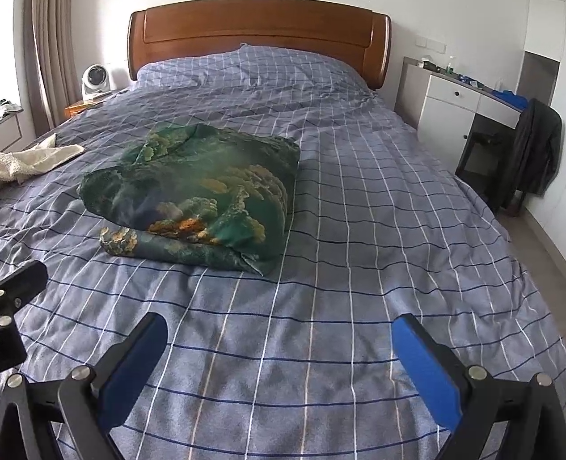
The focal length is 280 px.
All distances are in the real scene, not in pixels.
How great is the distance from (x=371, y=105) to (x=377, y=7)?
903 mm

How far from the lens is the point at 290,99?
1051 mm

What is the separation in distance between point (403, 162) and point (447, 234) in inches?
11.03

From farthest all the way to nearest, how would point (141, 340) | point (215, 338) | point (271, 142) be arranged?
1. point (271, 142)
2. point (215, 338)
3. point (141, 340)

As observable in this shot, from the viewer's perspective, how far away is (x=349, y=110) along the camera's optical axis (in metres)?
1.01

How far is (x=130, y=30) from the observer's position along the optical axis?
4.160ft

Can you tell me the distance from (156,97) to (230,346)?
116.3 cm

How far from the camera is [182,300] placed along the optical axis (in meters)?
0.29

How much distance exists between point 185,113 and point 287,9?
3.646ft

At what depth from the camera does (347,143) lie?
71.0cm

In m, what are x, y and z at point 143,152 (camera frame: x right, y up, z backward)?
(-0.205, 0.115, -0.356)

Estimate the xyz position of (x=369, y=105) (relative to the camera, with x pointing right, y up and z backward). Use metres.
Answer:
(0.406, 0.585, -1.151)

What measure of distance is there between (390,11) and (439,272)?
1.85 meters

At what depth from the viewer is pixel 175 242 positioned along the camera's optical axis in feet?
1.04

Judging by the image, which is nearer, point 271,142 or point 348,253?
point 348,253

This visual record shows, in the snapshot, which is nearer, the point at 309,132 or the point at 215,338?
the point at 215,338

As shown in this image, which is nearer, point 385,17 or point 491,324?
point 491,324

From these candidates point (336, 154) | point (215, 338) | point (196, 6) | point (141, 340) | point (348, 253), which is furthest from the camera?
point (196, 6)

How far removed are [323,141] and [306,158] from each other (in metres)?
0.14

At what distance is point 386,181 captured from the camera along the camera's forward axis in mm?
556

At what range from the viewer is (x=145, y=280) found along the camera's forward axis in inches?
12.11

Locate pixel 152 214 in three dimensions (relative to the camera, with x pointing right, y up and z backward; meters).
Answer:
(-0.139, 0.017, -0.271)

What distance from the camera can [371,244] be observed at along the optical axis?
40.2cm
